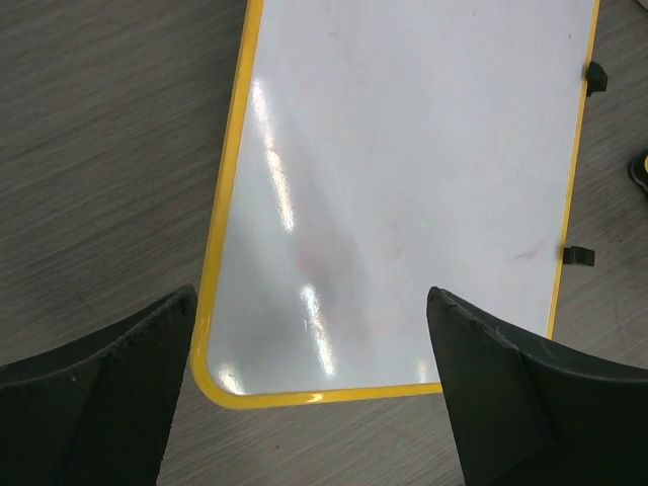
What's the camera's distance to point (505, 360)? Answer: Roughly 9.0cm from the viewpoint.
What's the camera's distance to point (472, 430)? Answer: Roughly 10.9cm from the viewpoint.
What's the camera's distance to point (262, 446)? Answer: Roughly 31.6cm from the viewpoint.
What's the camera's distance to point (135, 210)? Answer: Roughly 30.6cm from the viewpoint.
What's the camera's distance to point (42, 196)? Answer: Roughly 29.8cm from the viewpoint.
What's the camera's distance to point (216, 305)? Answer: Roughly 17.4cm from the viewpoint.
